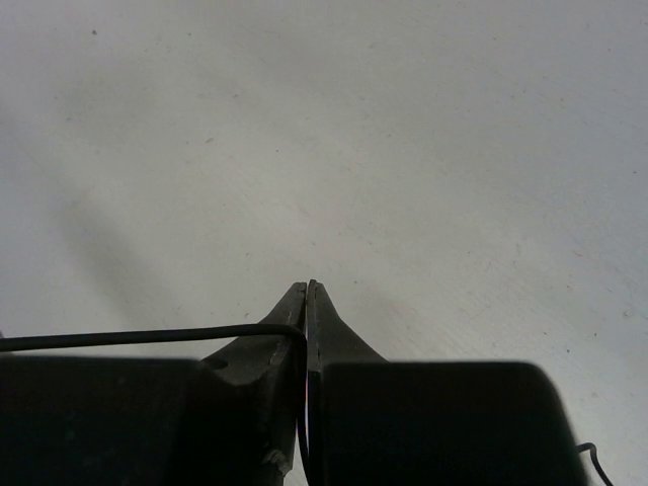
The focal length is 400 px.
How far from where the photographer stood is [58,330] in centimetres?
27.3

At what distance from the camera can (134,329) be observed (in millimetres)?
264

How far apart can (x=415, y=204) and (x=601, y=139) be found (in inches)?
5.08

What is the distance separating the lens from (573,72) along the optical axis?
27.9cm

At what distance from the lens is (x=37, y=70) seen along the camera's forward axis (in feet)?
1.244

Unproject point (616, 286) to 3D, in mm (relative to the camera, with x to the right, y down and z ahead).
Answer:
(166, 21, 223)

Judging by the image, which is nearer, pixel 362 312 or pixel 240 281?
pixel 362 312

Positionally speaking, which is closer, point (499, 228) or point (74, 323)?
point (499, 228)

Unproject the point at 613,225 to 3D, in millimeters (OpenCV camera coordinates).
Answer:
(174, -14, 236)

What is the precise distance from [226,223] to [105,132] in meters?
0.151

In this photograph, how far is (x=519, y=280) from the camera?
23.3 cm

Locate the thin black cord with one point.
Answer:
(123,337)

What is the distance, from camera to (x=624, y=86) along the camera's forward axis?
0.268 metres

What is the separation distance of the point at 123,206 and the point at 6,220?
10.5 cm

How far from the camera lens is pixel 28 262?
0.298m

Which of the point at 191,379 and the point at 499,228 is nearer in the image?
the point at 191,379

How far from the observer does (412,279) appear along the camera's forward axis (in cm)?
24.4

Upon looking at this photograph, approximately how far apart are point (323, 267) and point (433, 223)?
77 mm
